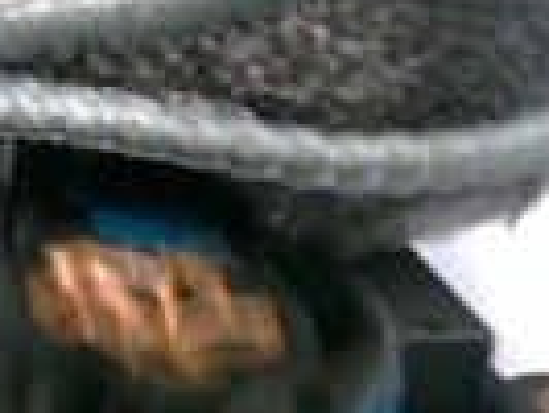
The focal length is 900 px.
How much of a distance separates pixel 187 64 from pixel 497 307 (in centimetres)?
13.2

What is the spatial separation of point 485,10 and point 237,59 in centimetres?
2.0

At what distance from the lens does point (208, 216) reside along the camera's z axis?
0.083 m

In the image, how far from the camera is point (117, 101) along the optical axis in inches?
3.01

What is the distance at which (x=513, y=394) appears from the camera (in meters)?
0.078

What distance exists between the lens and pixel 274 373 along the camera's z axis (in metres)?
0.069

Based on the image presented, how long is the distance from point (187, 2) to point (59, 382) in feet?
0.109

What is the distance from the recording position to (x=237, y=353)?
6.8 cm

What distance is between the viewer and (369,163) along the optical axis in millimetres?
78

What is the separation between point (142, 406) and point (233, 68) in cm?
3.2

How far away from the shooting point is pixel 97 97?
7.6cm

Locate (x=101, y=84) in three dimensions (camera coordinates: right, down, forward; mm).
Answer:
(-15, -11, 77)

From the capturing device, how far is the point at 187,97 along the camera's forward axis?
81 millimetres

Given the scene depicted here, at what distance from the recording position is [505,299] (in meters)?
0.199

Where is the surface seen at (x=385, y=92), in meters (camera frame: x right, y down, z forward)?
(0.009, -0.010, 0.083)

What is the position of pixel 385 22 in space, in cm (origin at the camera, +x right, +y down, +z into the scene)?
(0.9, -1.6, 8.1)

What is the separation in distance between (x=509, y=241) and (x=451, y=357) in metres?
0.135
